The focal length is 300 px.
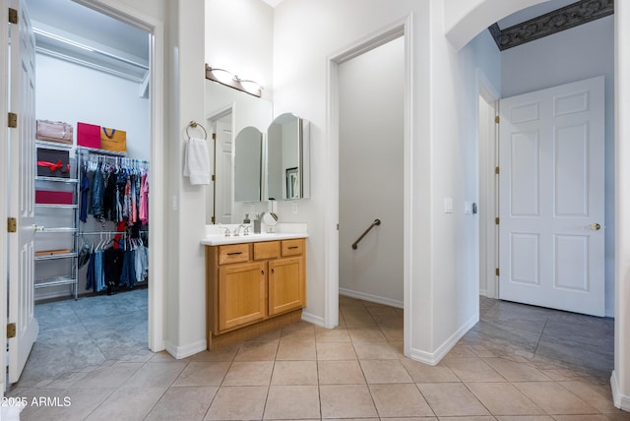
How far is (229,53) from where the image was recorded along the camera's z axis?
2.82m

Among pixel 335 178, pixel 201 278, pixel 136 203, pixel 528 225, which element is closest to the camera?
pixel 201 278

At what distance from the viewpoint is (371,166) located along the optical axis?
3.59m

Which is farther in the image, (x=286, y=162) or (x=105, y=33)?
(x=105, y=33)

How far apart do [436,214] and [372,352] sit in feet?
3.60

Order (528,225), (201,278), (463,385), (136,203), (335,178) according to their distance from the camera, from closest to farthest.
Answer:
1. (463,385)
2. (201,278)
3. (335,178)
4. (528,225)
5. (136,203)

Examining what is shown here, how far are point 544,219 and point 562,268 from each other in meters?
0.52

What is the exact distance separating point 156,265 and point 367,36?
94.2 inches

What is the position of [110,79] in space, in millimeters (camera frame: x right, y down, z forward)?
(-2762, -1777, 4082)

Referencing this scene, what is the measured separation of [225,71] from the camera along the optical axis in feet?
9.16

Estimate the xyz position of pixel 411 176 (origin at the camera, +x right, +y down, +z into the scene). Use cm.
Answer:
(68, -24, 212)

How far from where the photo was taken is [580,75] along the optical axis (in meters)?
3.15

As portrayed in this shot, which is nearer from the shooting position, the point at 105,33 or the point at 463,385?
the point at 463,385

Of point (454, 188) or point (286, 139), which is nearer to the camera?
point (454, 188)

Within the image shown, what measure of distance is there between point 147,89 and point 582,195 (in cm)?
543

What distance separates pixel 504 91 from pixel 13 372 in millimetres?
5010

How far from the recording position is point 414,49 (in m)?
2.10

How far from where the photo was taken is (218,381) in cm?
180

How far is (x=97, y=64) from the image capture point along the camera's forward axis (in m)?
3.94

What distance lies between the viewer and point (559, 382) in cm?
180

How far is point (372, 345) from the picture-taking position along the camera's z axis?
232 centimetres

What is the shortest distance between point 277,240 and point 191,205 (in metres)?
0.77

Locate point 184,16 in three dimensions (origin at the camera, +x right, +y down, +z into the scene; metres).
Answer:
(-0.93, -1.38, 2.15)
